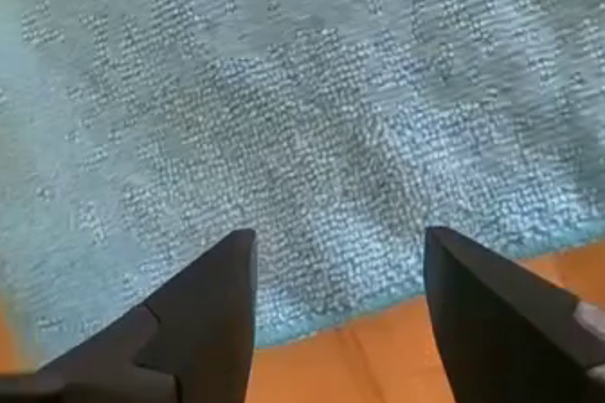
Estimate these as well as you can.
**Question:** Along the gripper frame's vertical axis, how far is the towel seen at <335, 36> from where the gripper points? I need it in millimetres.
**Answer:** 31 mm up

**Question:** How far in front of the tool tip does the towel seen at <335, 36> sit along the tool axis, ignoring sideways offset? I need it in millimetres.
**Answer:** about 55 mm

